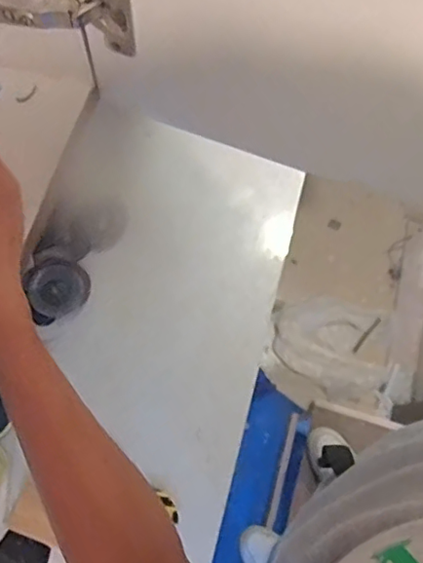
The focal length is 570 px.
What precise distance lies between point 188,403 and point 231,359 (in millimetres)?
125

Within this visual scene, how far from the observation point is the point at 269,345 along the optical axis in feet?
6.560

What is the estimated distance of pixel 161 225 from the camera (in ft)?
3.632

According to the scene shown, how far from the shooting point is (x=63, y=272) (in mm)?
1048

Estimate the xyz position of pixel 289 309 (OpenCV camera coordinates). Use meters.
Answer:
(0.279, 0.099, 2.016)

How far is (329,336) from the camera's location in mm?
2006

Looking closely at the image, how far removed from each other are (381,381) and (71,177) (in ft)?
4.432

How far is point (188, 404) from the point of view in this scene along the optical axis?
1.001 metres

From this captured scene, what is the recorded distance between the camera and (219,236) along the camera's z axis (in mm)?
1127

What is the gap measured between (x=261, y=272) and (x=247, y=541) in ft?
2.060

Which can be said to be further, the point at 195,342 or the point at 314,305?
the point at 314,305

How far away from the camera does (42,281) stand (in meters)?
1.033

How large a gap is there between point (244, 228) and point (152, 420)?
1.378 ft

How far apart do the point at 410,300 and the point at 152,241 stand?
129.5 cm

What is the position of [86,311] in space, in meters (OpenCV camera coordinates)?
(-0.231, 0.055, 1.041)

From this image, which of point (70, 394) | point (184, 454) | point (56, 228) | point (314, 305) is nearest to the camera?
point (70, 394)

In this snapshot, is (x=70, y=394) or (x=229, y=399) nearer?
(x=70, y=394)

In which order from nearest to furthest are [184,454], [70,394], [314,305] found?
[70,394], [184,454], [314,305]

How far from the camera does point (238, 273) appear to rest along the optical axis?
44.22 inches

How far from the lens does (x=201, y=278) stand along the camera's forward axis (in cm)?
110.3

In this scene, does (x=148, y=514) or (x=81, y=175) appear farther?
(x=81, y=175)

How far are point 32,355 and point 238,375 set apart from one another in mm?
743

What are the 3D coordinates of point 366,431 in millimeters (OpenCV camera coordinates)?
(394, 380, 1432)
